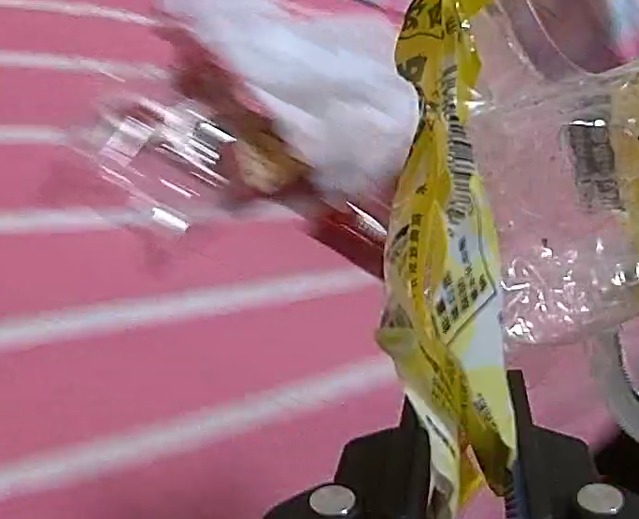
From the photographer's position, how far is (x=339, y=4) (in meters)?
0.632

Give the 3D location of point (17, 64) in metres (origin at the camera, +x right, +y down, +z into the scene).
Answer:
(-0.215, -0.126, 0.340)

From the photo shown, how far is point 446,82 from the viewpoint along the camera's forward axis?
0.285ft

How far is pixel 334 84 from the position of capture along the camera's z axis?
1.346 feet

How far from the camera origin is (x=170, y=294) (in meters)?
0.314

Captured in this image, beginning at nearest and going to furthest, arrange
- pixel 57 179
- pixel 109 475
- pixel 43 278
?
pixel 109 475
pixel 43 278
pixel 57 179

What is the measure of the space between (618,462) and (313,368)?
1096 mm

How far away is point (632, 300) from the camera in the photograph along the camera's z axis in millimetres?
119

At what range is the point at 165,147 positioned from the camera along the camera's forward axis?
37.6 centimetres

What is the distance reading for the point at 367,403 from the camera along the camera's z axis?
339mm

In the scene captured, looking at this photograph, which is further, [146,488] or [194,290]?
[194,290]

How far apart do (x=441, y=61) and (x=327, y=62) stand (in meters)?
0.346

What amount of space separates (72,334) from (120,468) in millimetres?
69

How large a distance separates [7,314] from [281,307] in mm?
164

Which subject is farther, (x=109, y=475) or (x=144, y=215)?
(x=144, y=215)

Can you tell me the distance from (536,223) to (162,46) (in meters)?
0.397

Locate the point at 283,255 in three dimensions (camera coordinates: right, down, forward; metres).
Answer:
(-0.024, -0.002, 0.374)

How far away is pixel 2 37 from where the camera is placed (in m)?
0.344

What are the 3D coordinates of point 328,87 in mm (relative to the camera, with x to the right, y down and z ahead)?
(3, -124, 407)

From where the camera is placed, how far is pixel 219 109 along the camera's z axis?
1.335 feet

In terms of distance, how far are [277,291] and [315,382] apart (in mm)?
61

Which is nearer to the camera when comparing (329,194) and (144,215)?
(144,215)

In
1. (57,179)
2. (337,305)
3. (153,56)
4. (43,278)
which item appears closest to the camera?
(43,278)
